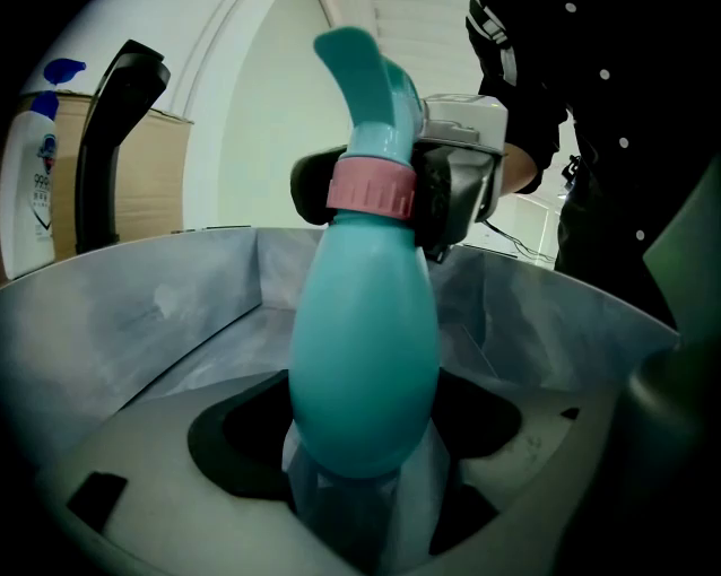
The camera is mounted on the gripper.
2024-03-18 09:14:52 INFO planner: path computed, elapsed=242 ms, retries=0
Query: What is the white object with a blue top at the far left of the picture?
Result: A pump bottle
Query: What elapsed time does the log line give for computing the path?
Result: 242 ms
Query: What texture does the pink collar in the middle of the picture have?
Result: Raised vertical ridges
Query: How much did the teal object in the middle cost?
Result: The photo doesn't show what it cost, so I can't tell.
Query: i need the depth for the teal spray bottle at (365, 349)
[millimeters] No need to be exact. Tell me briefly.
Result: 54 millimeters.
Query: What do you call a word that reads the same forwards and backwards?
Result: A word that reads the same both ways is called a palindrome.
